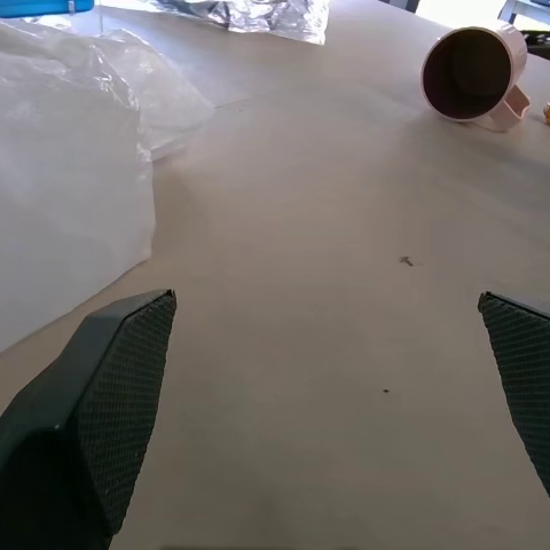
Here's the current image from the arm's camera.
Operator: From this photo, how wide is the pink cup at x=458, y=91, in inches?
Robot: It's about 3.1 inches across.
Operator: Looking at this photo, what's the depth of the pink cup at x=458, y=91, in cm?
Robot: I'd say 42.3 centimeters.
